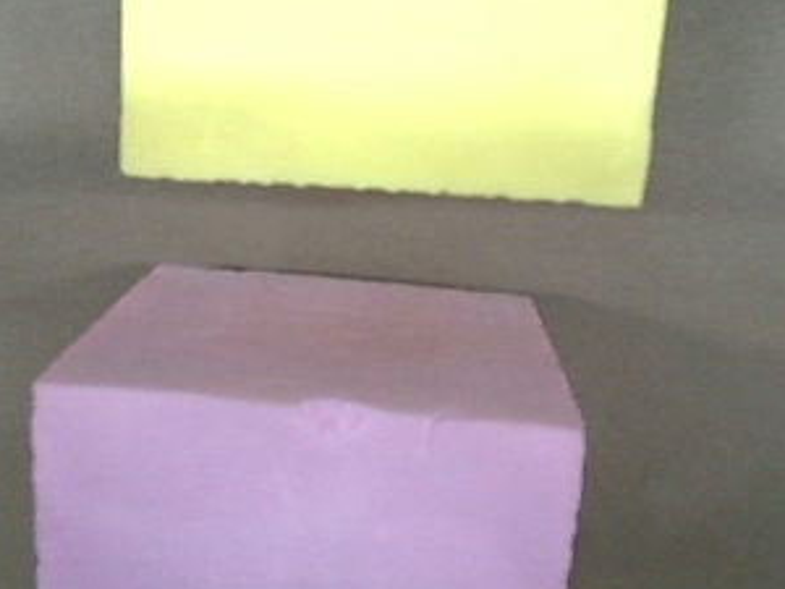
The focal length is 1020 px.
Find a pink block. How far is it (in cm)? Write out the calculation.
Location: (310, 477)
Edges: (37, 545), (564, 585)
Size in pixels = √((564 - 37)² + (585 - 545)²) = 529 px
Actual size ≈ 6.1 cm
Depth = focal length × actual size / size in pixels = 1020 × 6.1 / 529 = 11.8 cm
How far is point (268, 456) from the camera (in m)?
0.113
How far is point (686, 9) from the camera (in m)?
0.163
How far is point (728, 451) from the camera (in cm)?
18.2
